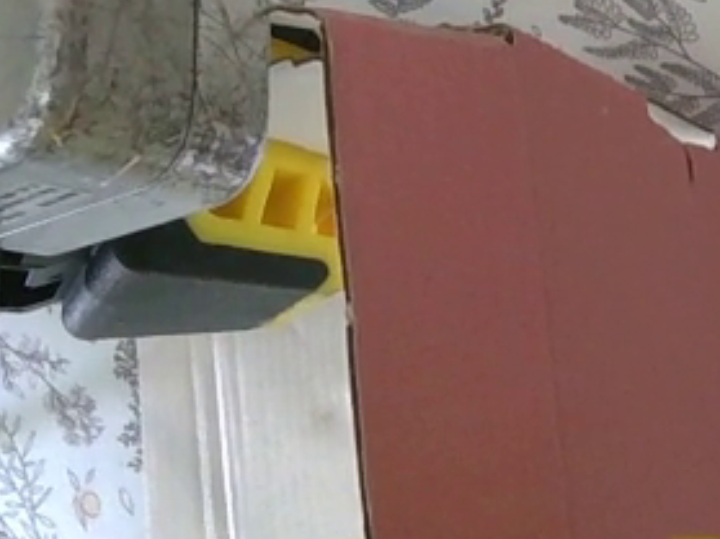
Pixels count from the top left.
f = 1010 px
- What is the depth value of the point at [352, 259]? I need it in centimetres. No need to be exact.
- Roughly 9 centimetres
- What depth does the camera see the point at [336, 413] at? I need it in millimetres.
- Roughly 275 millimetres
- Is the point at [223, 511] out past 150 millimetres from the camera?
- Yes
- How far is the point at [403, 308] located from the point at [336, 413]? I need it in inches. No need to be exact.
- Roughly 7 inches
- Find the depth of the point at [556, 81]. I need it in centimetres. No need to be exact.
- Roughly 12 centimetres
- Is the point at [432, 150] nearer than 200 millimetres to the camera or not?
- Yes
